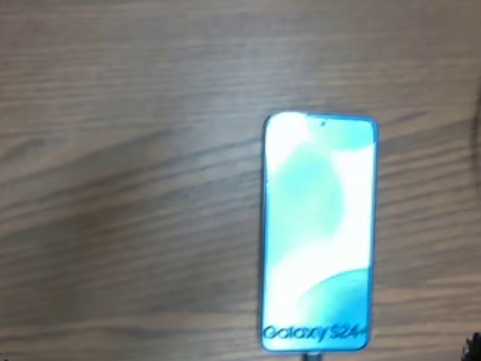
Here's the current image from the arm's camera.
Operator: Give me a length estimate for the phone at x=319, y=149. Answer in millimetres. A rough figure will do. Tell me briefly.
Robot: Best guess, 158 mm.
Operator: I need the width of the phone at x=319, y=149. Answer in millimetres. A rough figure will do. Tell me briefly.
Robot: 74 mm, roughly.
